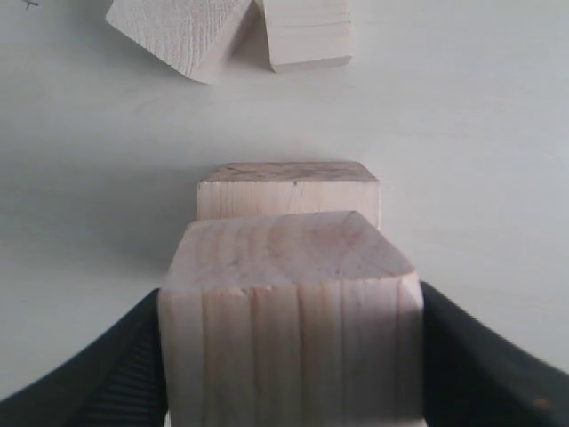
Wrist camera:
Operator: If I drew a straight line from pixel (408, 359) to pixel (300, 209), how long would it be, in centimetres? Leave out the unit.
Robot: 9.7
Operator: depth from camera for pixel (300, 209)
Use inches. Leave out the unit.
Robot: 7.4
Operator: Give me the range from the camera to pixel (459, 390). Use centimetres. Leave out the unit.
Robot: 8.3
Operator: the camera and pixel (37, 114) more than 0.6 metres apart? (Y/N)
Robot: N
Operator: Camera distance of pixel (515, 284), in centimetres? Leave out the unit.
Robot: 27.0
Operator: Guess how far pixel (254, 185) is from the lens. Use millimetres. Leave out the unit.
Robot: 189
